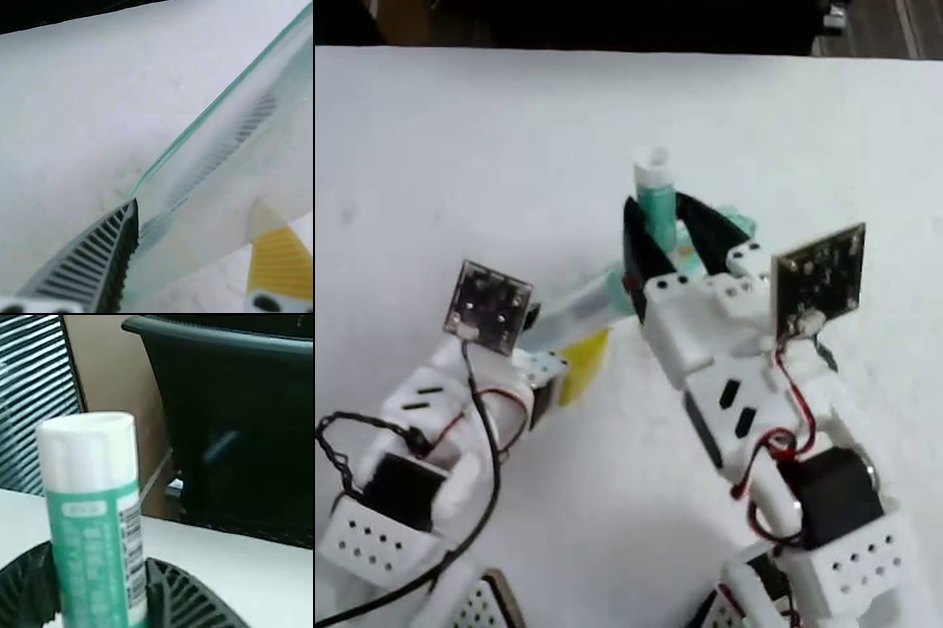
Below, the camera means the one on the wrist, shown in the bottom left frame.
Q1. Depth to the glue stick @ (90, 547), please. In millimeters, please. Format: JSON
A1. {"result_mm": 117}

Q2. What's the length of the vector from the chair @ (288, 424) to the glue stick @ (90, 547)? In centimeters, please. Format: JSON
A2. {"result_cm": 46.7}

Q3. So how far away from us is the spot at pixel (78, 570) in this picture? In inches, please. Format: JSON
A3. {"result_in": 4.7}

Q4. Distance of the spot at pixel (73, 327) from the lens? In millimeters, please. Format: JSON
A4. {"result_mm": 1055}

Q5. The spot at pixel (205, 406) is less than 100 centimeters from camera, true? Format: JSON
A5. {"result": true}

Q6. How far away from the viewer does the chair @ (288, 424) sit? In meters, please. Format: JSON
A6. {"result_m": 0.553}

